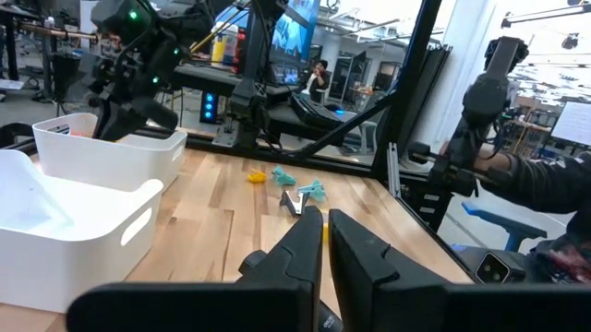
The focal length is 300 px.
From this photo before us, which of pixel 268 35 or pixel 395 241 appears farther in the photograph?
pixel 268 35

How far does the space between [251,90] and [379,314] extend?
65.4 centimetres

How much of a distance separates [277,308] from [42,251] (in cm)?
28.0

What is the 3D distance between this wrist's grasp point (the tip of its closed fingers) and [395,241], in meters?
0.396

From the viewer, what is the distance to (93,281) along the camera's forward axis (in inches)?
10.18

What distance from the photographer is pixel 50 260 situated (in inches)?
9.18

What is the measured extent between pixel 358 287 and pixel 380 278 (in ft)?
0.039

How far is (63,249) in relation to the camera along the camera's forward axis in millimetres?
230

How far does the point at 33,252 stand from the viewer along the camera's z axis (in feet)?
0.758

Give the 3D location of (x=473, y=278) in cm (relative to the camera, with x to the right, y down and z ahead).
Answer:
(24.3, 15.3, 41.2)

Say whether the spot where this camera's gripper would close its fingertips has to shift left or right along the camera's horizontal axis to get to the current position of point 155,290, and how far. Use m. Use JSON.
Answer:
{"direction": "left", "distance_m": 0.027}

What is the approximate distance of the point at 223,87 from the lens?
33.68 inches

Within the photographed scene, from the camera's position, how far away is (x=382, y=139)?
768 mm

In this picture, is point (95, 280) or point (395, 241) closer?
point (95, 280)

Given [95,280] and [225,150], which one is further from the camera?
[225,150]

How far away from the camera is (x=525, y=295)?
35 millimetres

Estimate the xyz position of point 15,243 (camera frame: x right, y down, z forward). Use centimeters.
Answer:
(-21.9, 5.8, 22.9)

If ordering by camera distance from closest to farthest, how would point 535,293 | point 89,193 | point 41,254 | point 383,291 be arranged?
point 535,293
point 383,291
point 41,254
point 89,193

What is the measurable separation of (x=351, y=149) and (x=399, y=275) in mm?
801

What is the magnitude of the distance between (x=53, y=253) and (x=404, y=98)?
722 mm

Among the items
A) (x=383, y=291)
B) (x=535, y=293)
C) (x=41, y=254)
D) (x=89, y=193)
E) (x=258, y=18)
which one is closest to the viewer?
(x=535, y=293)

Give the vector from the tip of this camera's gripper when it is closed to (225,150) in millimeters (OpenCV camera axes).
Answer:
(-175, -60, 575)

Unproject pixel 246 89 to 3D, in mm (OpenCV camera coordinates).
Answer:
(-116, -177, 669)

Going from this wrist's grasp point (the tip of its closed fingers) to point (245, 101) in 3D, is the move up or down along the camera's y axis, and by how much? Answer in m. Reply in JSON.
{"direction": "up", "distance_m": 0.169}

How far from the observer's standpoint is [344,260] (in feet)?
0.264

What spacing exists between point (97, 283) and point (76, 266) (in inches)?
1.14

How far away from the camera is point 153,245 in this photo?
348 mm
